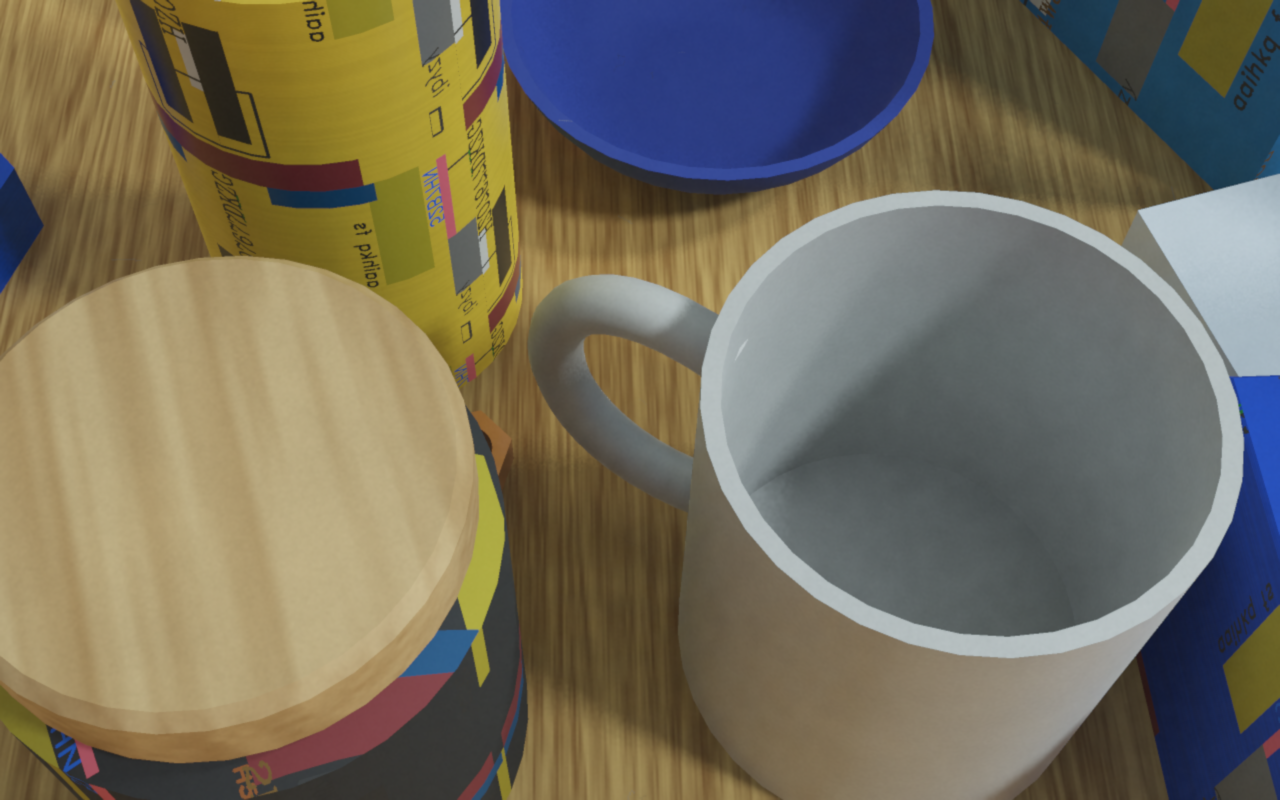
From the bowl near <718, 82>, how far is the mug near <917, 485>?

11.4 cm

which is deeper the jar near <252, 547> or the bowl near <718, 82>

The bowl

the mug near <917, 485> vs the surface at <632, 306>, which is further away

The mug near <917, 485>

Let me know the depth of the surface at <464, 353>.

31.0 cm

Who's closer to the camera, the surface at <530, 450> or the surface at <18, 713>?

The surface at <18, 713>

